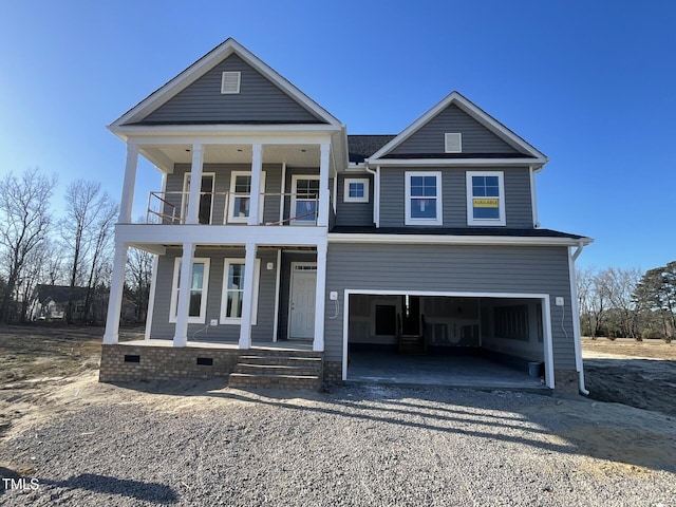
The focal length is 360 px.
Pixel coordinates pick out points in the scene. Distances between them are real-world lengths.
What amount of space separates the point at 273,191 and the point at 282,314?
3947mm

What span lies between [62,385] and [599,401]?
12.8 m

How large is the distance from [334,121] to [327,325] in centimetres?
531

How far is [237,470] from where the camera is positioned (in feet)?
14.2

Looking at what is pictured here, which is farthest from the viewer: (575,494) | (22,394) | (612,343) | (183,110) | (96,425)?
(612,343)

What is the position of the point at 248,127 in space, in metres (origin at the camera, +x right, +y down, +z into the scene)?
(-2.36, -3.34, 9.40)

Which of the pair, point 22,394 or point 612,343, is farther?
point 612,343

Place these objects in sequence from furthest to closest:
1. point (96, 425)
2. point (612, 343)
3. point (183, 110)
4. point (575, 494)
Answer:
1. point (612, 343)
2. point (183, 110)
3. point (96, 425)
4. point (575, 494)

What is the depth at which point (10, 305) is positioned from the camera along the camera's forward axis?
29406 mm

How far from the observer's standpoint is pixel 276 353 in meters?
8.55

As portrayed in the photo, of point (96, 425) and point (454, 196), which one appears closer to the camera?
point (96, 425)

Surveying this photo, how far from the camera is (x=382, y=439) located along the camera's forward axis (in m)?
5.41

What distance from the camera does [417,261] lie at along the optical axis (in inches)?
366

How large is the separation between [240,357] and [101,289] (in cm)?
3304

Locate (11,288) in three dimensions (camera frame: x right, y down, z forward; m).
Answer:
(-26.85, 2.91, 29.19)

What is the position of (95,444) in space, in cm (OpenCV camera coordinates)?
(-345, 271, 505)

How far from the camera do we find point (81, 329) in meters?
27.1

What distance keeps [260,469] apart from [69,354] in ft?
44.6

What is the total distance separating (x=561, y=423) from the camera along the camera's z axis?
6.42m

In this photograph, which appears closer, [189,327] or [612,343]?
[189,327]

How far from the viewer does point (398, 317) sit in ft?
48.0

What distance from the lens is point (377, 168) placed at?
1130cm

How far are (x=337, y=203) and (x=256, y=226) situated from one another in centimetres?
354
